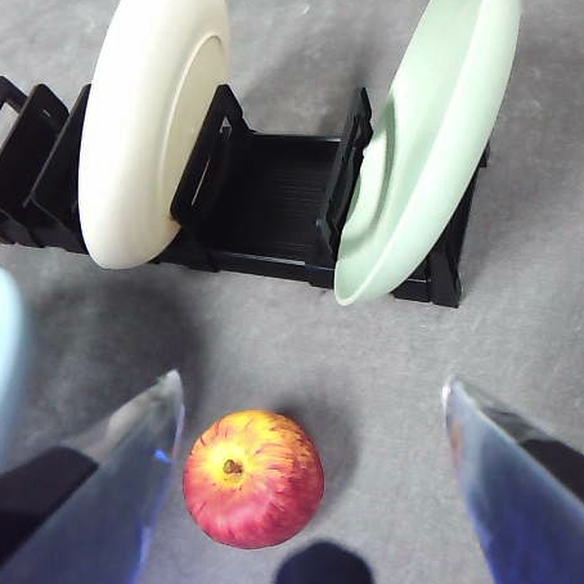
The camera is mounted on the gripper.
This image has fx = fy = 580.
Query: How wide do my fingers need to spread to hold the apple @ (252, 477)?
Result: 7.6cm
